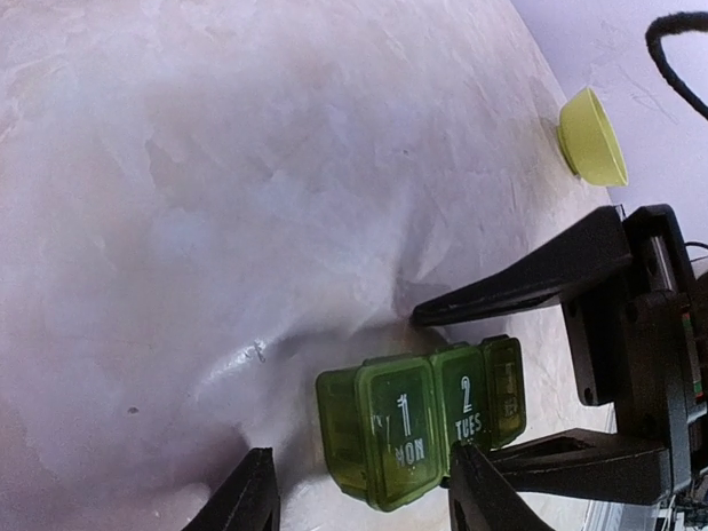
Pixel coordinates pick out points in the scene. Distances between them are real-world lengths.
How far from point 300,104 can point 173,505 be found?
0.130 meters

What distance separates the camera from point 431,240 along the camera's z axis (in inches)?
6.65

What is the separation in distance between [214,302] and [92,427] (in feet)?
0.145

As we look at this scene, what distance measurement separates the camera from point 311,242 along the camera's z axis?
0.125 metres

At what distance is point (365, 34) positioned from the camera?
17.4cm

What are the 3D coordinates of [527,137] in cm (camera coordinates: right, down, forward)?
(14.0, -10.3, 29.5)

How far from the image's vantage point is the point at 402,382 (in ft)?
0.343

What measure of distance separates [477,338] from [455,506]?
100 mm

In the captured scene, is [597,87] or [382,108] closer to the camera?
[382,108]

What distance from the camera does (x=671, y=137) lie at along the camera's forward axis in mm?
478

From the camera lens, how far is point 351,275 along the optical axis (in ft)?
0.439

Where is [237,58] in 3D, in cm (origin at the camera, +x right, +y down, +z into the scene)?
(-3.9, -6.9, 12.0)

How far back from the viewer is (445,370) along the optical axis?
0.117 m

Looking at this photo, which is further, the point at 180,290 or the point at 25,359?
the point at 180,290

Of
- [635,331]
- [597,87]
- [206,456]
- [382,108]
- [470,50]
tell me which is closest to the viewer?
[206,456]

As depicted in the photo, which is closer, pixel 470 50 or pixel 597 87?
pixel 470 50

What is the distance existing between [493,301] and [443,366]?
0.092ft

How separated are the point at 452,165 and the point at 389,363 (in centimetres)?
12.6

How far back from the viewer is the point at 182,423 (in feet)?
0.283

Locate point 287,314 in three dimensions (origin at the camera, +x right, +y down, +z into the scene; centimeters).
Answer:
(-1.9, 1.4, 11.4)

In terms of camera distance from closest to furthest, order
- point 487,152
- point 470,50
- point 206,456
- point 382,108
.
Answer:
1. point 206,456
2. point 382,108
3. point 487,152
4. point 470,50

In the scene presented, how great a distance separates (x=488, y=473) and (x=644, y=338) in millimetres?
73

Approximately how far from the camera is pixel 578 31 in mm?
467
